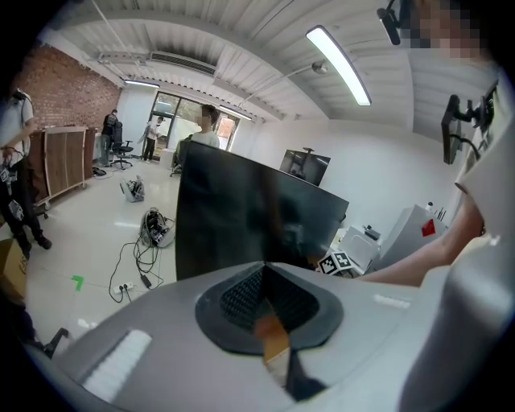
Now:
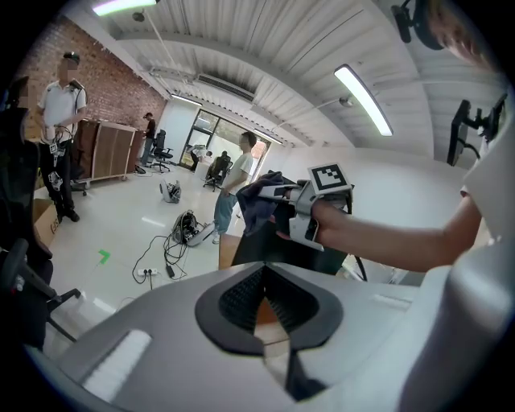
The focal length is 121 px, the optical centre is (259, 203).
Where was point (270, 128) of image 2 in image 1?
[237, 103]
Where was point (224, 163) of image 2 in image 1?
[189, 146]
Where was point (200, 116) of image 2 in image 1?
[159, 99]
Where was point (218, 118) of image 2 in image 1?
[179, 99]
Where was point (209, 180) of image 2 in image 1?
[176, 168]
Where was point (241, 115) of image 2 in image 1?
[204, 92]
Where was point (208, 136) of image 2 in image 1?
[170, 119]
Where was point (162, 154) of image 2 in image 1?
[121, 148]
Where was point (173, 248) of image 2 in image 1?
[144, 254]
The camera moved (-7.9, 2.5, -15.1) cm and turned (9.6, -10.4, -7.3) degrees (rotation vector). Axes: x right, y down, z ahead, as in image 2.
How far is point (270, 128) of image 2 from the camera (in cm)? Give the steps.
In image 1: (237, 103)
Lens distortion: too large to triangulate
Depth ≈ 459.4 cm
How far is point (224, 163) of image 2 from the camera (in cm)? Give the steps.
In image 1: (189, 146)
Lens distortion: too large to triangulate
Depth ≈ 356.6 cm
